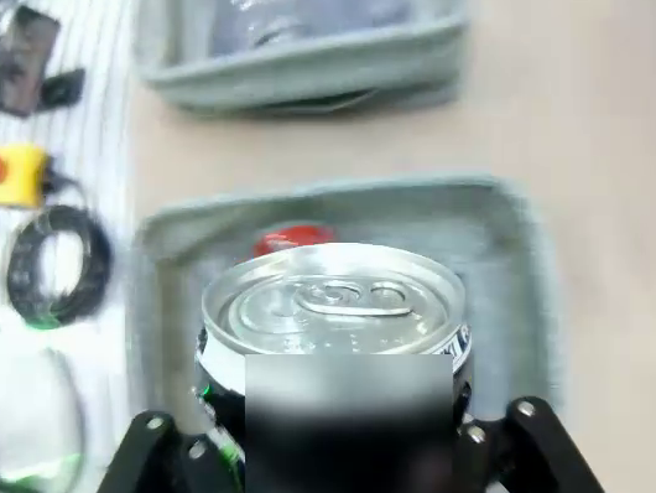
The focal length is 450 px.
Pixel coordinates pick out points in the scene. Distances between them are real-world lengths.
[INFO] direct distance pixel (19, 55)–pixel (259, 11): 0.365 meters
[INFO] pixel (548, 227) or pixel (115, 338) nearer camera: pixel (548, 227)
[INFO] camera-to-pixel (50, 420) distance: 0.390 meters
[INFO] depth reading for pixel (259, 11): 0.276 meters
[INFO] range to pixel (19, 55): 0.418 meters
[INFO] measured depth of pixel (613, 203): 0.292 meters
